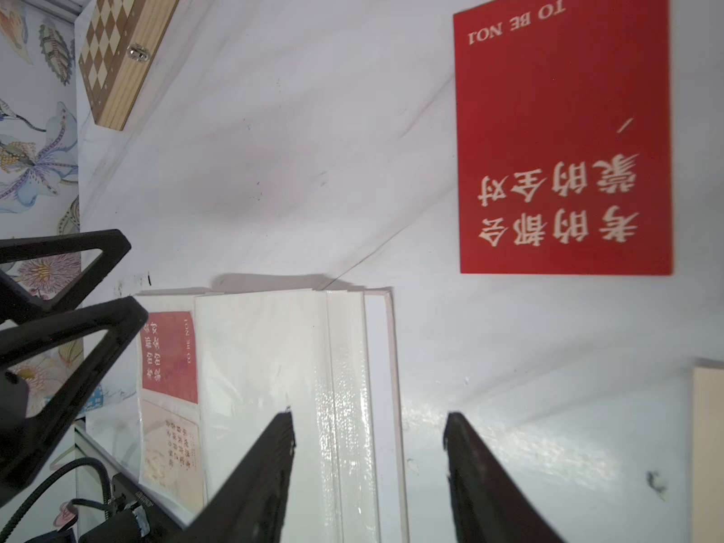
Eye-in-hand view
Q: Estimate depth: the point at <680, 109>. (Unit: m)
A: Roughly 0.129 m
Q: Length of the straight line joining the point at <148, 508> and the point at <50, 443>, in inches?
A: Roughly 16.0 in
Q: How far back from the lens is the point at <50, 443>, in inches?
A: Roughly 5.1 in
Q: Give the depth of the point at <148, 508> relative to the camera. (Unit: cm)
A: Roughly 42.4 cm
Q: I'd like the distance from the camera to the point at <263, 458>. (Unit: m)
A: Roughly 0.080 m
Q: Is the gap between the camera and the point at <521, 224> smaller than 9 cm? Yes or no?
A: No
